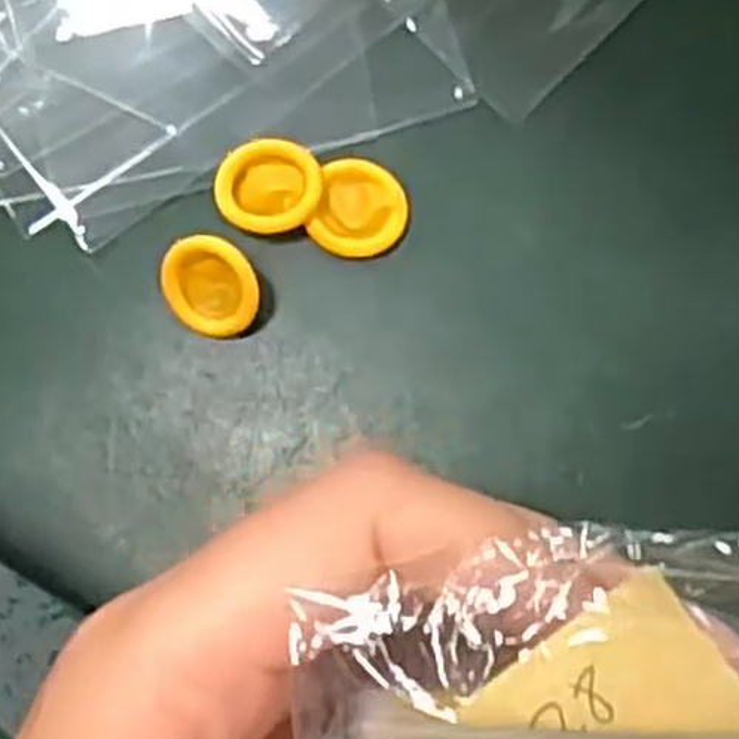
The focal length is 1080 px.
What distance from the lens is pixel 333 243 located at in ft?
0.708

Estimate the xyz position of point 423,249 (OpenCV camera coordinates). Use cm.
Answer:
(1.1, -2.4, 21.6)

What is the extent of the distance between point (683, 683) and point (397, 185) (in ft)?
0.390

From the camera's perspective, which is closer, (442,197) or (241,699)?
(241,699)

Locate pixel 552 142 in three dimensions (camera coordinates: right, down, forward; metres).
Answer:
(0.037, -0.046, 0.219)

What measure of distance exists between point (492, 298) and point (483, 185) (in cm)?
2.3

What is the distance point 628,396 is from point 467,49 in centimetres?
7.8

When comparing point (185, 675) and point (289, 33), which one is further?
point (289, 33)

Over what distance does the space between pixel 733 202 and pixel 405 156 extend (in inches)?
2.60

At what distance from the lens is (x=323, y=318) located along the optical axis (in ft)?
0.707

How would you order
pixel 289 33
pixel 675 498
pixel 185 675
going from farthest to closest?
pixel 289 33 → pixel 675 498 → pixel 185 675

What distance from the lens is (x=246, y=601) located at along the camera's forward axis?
0.142 metres

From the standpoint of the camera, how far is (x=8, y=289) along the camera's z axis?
22.6cm

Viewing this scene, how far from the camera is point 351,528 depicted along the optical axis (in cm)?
14.3

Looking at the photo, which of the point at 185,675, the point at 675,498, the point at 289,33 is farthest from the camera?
the point at 289,33

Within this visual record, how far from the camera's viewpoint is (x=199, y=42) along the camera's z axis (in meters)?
0.228

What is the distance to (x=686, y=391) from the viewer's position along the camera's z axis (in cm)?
20.8

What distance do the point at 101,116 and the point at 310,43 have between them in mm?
46

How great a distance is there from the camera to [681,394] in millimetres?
208

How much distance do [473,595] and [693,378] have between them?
9.2cm

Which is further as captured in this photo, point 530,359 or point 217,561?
point 530,359

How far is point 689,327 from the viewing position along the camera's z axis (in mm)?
210

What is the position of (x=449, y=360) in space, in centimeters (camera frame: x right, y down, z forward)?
(1.6, -0.2, 21.3)
